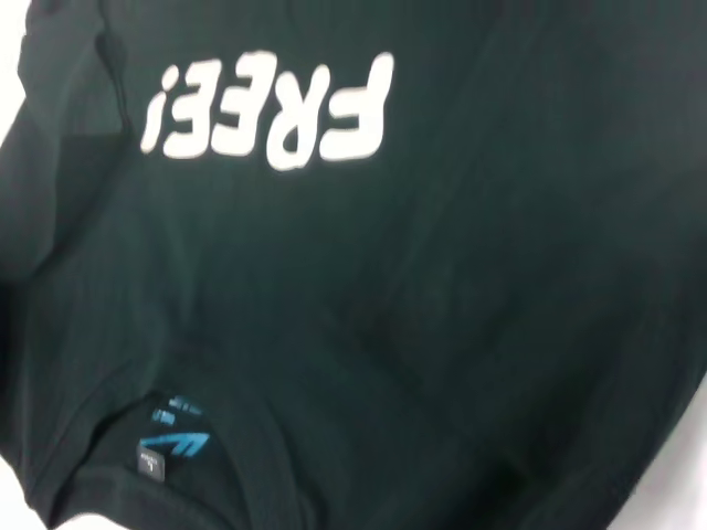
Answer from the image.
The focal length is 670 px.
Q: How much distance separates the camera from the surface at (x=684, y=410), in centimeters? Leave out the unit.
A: 20.4
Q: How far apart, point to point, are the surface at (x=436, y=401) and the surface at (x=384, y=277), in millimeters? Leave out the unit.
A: 56
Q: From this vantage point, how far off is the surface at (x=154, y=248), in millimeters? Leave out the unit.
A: 369
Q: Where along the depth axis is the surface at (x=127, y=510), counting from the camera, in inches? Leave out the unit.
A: 12.7
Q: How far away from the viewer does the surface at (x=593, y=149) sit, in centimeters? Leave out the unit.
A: 23.6
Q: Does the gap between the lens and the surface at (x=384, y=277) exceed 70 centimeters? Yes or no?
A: no
